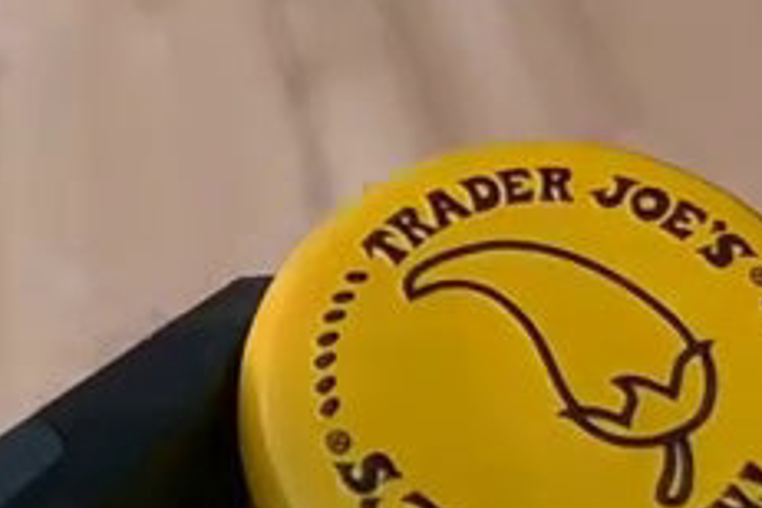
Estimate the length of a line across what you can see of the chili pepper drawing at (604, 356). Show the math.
Actual size ≈ 2.3 cm
Edge pixels: (466, 245), (697, 431)
Apparent size = sqrt((697 - 466)^2 + (431 - 245)^2) = 297 px
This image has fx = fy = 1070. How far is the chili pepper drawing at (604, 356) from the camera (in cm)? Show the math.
Depth = focal length * actual size / apparent size = 1070 * 2.3 / 297 = 8.3 cm
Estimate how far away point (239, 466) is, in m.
0.08
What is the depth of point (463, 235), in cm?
8.7
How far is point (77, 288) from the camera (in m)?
0.43
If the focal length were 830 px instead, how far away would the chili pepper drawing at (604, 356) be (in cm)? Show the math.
Depth = focal length * actual size / apparent size = 830 * 2.3 / 297 = 6.4 cm
